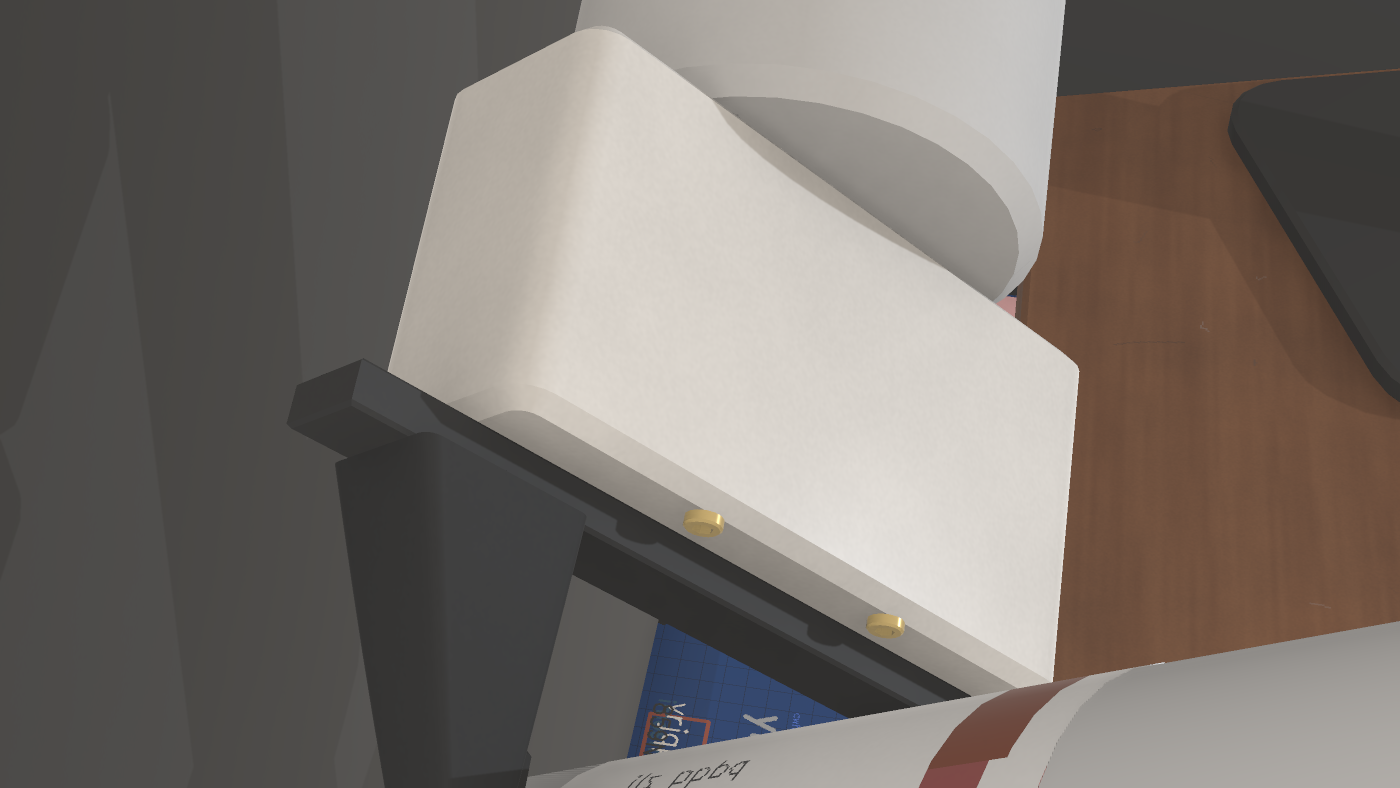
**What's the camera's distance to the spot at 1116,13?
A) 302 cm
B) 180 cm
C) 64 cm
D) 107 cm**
C) 64 cm

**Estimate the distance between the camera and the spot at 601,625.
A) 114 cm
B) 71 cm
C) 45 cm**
A) 114 cm

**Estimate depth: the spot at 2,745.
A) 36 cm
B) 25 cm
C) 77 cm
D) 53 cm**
A) 36 cm

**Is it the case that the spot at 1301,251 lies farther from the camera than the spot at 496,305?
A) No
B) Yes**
B) Yes

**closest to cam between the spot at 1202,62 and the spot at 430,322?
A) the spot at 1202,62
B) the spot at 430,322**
B) the spot at 430,322

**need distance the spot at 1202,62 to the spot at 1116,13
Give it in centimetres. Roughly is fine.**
4 cm

